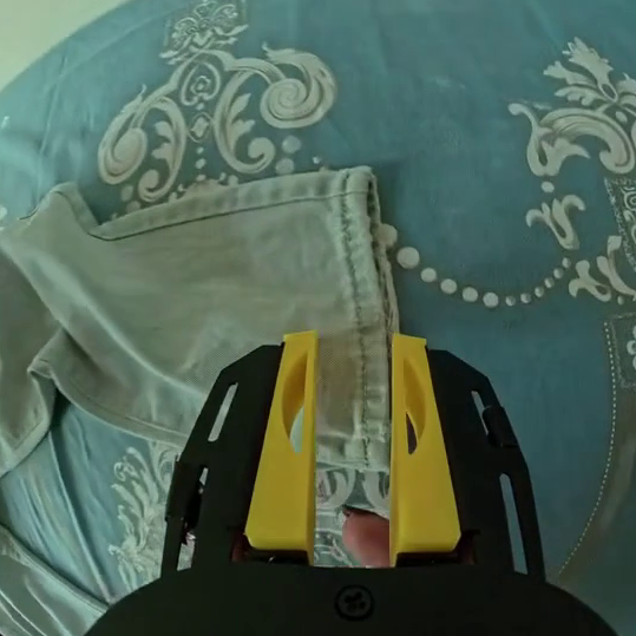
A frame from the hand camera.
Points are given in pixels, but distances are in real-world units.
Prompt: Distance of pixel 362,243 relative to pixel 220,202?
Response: About 0.132m

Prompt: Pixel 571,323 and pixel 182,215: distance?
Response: About 0.345m

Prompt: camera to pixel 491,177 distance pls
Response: About 0.234m

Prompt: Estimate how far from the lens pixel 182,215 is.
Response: About 0.282m

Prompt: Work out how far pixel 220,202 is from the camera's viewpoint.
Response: About 0.276m

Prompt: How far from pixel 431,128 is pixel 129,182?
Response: About 0.297m

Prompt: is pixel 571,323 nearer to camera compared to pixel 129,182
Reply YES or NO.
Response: YES

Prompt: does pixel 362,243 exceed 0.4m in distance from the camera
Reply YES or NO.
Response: NO

